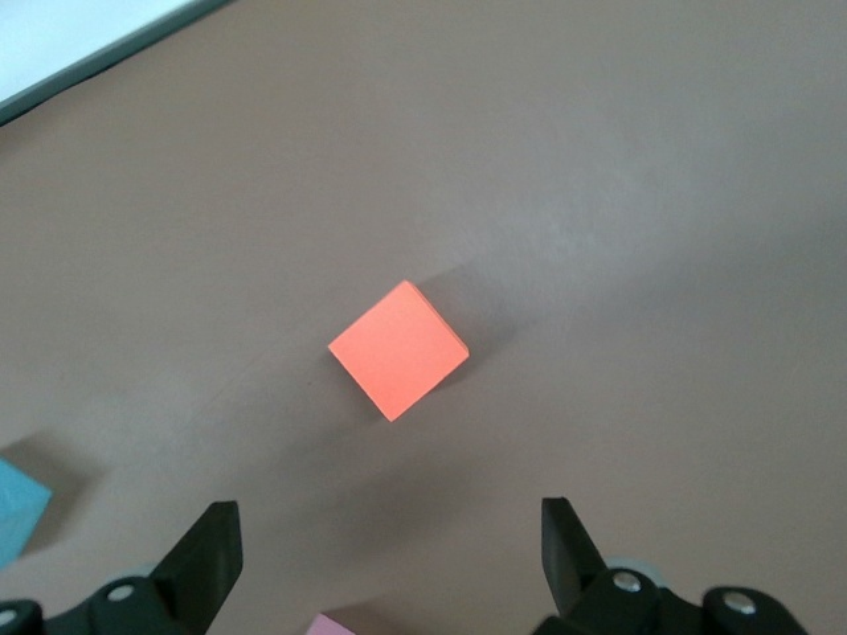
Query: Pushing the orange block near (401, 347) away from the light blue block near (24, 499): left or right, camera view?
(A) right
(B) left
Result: (A) right
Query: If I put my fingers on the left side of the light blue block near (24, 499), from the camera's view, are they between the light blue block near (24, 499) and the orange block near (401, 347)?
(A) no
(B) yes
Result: (A) no
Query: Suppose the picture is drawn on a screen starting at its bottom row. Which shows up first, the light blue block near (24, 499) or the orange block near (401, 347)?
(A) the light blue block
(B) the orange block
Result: (A) the light blue block
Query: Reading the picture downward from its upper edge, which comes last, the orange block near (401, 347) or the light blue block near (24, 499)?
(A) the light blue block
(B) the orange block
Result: (A) the light blue block
